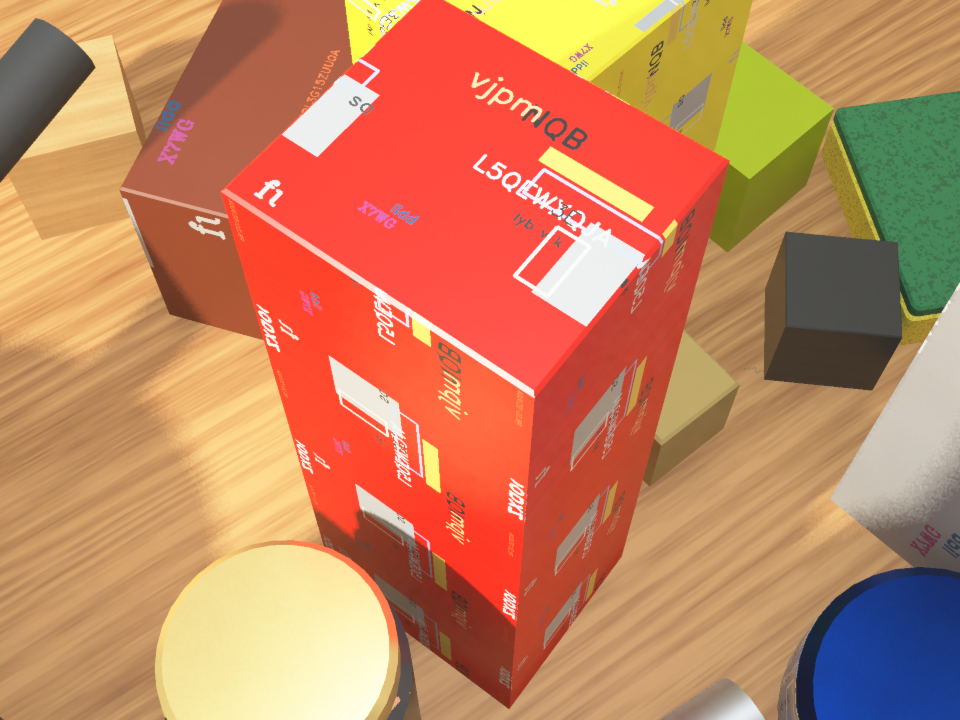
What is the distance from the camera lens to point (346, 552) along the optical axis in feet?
1.278

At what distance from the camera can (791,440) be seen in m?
0.452

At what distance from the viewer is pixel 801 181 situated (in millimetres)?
497

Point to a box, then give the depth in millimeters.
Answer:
(474,325), 227 millimeters

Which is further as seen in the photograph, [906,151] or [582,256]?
[906,151]

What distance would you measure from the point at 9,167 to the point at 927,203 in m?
0.310

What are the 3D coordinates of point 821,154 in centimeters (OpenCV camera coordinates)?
(13.3, -8.0, 50.9)

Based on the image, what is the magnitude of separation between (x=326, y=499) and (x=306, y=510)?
0.084 metres

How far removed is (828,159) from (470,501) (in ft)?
0.922

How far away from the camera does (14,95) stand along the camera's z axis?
0.372 meters

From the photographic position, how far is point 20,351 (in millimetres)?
469

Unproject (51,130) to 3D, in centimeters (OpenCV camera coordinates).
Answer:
(-15.0, -8.1, 45.8)

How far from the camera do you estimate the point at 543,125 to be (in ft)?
0.815

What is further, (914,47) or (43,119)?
(914,47)

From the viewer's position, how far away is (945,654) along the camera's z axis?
38.0 centimetres

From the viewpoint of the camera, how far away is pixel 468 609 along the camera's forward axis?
34.9 cm

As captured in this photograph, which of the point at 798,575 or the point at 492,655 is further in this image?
the point at 798,575

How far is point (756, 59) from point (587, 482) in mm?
232
